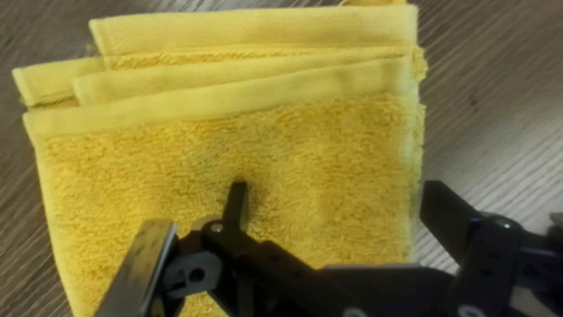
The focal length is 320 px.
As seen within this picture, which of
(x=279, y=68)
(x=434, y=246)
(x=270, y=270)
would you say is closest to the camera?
(x=270, y=270)

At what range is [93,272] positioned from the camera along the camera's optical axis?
0.573 ft

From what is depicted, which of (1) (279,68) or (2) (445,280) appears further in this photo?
(1) (279,68)

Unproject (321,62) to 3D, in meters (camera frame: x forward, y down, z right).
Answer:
(0.149, -0.045, 0.018)

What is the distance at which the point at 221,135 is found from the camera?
0.156m

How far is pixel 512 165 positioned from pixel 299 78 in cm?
12.2

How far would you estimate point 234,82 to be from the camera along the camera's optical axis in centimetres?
15.1

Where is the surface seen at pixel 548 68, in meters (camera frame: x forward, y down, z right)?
(0.158, -0.044, 0.131)

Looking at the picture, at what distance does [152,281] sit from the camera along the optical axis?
0.290 feet

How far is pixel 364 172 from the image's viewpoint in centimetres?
16.0

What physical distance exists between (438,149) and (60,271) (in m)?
0.213

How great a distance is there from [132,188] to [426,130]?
0.506ft

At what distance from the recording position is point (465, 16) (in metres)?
0.155

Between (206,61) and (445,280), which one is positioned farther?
(206,61)

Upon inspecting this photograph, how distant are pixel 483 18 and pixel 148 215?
193 millimetres

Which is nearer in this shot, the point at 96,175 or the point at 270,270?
the point at 270,270

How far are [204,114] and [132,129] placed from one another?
0.119ft

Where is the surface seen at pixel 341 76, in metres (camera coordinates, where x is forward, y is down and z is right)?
(0.149, -0.038, 0.028)

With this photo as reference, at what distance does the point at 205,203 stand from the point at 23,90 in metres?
0.103

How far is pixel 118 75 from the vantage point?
15.2 cm

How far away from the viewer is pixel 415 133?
15.8 centimetres

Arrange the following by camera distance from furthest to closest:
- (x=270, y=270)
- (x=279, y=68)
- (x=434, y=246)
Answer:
1. (x=434, y=246)
2. (x=279, y=68)
3. (x=270, y=270)

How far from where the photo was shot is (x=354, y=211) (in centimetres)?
16.5
